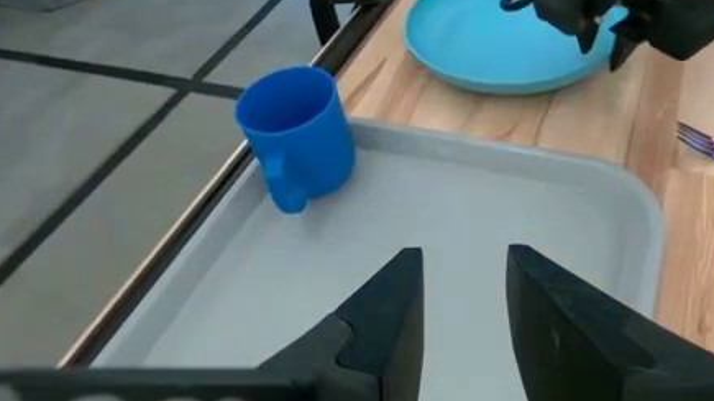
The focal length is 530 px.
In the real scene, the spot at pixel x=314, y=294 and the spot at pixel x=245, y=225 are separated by 11 cm, point to point.
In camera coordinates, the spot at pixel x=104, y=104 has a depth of 252 cm.
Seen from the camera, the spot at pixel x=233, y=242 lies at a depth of 49 cm.
